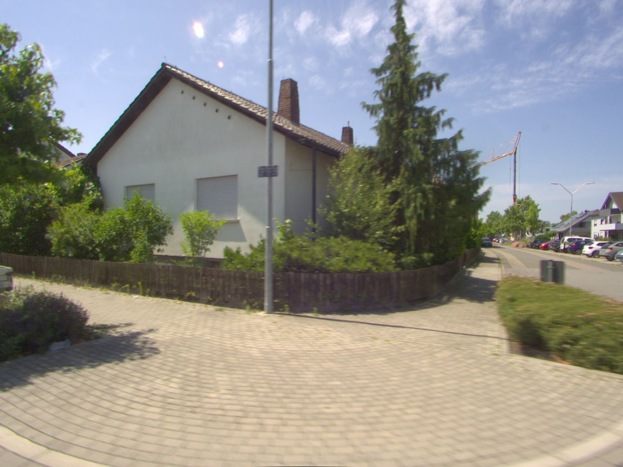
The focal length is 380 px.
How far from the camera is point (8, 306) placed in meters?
5.80

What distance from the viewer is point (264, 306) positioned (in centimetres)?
741

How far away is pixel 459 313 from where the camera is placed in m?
7.67

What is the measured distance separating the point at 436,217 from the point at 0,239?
51.8 feet

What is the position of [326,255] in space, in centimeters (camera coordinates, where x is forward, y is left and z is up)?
(895, -36, -49)

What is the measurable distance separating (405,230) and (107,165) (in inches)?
480

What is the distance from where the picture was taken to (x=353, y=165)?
936cm

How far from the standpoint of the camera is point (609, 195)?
256ft

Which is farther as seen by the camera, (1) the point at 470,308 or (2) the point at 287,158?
(2) the point at 287,158

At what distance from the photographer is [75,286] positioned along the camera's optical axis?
1059 centimetres

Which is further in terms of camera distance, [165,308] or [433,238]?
[433,238]

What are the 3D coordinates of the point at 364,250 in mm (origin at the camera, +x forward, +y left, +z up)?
(8243, -1140, -360)

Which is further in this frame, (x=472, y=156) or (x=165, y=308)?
(x=472, y=156)

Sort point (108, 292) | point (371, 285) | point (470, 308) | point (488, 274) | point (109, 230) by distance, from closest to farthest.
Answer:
1. point (371, 285)
2. point (470, 308)
3. point (108, 292)
4. point (109, 230)
5. point (488, 274)

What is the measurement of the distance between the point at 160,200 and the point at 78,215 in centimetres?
273

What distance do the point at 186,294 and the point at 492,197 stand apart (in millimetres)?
9126

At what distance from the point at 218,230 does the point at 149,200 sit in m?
2.48

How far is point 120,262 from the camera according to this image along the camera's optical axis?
31.8 ft

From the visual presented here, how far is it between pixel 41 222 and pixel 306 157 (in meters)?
11.1

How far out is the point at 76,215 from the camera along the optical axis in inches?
509

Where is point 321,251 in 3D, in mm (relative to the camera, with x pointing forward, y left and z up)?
(7596, -194, -355)

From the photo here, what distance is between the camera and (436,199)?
10194mm

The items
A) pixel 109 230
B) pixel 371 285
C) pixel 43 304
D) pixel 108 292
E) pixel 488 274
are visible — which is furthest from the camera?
pixel 488 274
